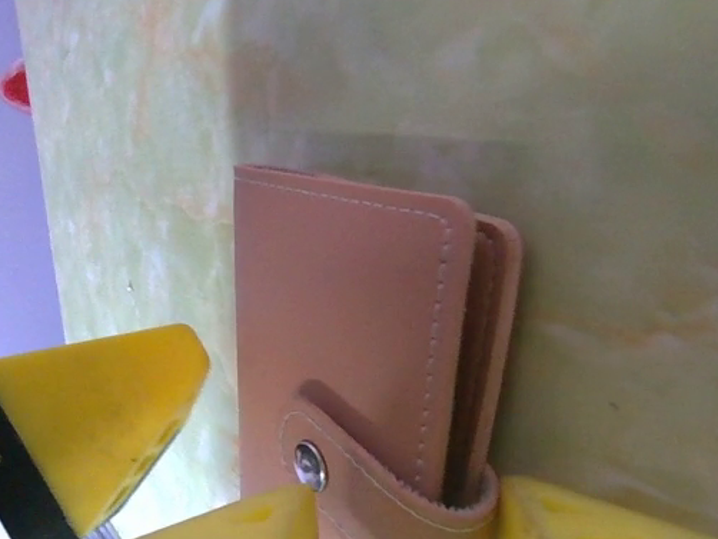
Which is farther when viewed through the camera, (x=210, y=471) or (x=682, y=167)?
(x=210, y=471)

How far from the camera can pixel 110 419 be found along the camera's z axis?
157mm

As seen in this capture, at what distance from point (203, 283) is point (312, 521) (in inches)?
4.74

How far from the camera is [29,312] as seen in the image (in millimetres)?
476

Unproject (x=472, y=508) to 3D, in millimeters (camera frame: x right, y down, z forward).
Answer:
(18, 37, 85)

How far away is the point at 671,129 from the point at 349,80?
0.07 metres

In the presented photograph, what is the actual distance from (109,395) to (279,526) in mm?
101

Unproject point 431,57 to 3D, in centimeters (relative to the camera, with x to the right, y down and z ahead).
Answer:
(1.3, -3.8, 10.0)

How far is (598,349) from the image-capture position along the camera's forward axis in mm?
80

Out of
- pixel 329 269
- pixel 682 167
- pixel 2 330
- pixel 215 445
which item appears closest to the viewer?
pixel 682 167

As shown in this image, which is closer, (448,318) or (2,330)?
(448,318)

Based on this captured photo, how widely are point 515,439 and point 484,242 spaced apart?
3.7cm

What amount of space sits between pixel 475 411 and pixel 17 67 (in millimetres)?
509

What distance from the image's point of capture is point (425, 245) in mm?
84

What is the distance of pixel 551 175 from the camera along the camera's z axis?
83 mm

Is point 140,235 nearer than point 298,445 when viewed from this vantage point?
No

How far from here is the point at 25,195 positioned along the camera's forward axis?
469 mm

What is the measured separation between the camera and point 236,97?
160mm

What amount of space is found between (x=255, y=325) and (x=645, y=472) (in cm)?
8.5

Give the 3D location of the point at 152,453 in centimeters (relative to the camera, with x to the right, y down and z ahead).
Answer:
(-6.0, 5.4, 16.5)

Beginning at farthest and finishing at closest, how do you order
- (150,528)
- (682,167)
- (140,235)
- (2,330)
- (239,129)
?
(2,330) > (150,528) > (140,235) > (239,129) > (682,167)

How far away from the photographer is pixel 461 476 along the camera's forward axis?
8.8cm

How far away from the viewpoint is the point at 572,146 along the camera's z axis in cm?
8.0
